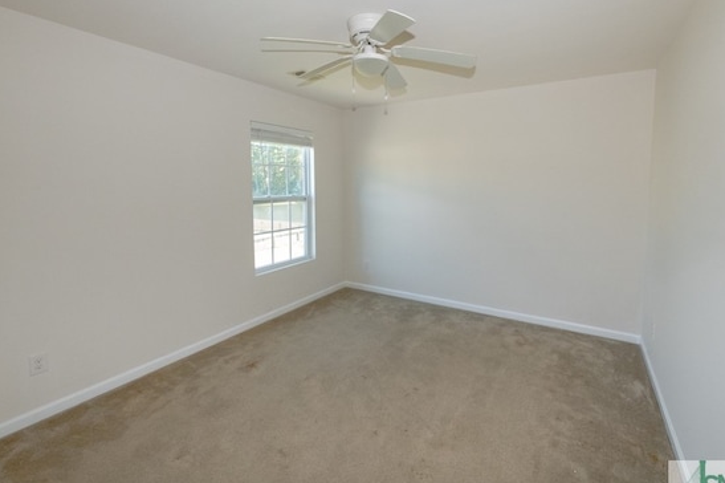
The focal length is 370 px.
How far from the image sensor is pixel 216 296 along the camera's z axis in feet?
11.0

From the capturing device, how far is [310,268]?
14.5ft

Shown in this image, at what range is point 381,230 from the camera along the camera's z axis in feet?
15.1

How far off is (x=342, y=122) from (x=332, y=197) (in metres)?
0.95

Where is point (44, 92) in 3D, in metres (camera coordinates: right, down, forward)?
(-1.83, -0.86, 2.21)

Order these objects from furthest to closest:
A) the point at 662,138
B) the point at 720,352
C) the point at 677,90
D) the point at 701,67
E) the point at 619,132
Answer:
the point at 619,132 → the point at 662,138 → the point at 677,90 → the point at 701,67 → the point at 720,352

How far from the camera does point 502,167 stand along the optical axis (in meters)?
3.64

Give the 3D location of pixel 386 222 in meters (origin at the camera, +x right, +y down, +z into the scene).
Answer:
(0.30, -0.24, 4.53)

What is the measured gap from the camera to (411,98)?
3965 mm

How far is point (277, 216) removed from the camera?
13.2 ft

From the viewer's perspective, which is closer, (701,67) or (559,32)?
(701,67)

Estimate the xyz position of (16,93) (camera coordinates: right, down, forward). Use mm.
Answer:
(-1890, -813, 2112)

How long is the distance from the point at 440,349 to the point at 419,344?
201 millimetres

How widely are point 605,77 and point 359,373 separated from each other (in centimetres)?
318

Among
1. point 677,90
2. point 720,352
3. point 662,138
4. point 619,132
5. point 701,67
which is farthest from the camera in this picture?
point 619,132

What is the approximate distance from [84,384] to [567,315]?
3.92 meters

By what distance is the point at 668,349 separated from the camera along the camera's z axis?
2.17m

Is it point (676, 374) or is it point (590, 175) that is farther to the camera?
point (590, 175)

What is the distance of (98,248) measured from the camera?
2.52 metres

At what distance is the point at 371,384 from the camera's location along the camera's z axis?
2.66 metres

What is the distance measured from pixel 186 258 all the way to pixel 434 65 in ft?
8.18

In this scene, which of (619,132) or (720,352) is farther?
(619,132)

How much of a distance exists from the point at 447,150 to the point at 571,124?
121cm
